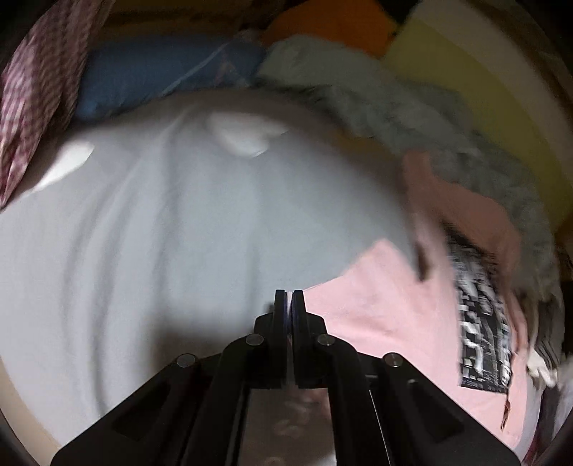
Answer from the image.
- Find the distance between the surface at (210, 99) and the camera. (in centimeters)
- about 29.8 centimeters
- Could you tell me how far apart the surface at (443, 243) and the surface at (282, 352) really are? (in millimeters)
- about 348 millimeters
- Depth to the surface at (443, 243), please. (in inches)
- about 11.7 inches
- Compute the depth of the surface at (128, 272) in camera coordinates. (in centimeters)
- about 10.9 centimeters
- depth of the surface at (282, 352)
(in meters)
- about 0.071 meters
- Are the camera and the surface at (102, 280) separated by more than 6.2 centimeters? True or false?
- true
